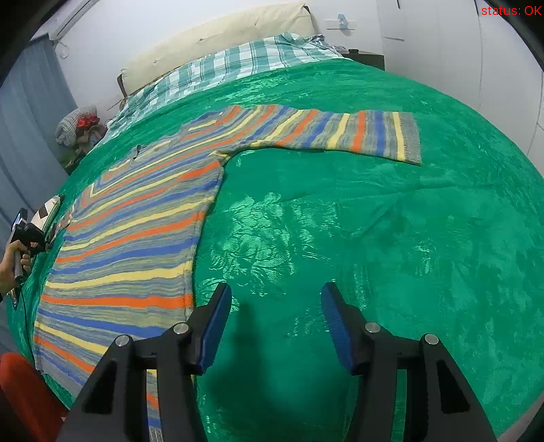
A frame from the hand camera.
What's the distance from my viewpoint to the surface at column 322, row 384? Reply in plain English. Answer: Around 9.4 centimetres.
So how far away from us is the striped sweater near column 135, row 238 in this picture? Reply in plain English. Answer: 20.2 centimetres.
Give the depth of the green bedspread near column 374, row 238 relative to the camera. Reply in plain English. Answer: Estimated at 14.2 centimetres.
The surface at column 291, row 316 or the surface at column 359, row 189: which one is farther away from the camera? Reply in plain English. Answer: I'd go with the surface at column 359, row 189.
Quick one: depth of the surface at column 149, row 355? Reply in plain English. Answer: Estimated at 6.0 centimetres.
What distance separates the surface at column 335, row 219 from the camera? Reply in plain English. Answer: 15.9 centimetres from the camera.
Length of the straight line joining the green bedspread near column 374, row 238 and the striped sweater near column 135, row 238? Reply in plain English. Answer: Around 23.8 centimetres, point to point.
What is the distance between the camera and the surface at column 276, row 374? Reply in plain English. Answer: Close to 10.3 centimetres.
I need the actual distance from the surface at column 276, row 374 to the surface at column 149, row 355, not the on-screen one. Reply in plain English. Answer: About 7.4 centimetres.
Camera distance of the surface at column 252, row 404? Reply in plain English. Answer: 9.3 centimetres, roughly.
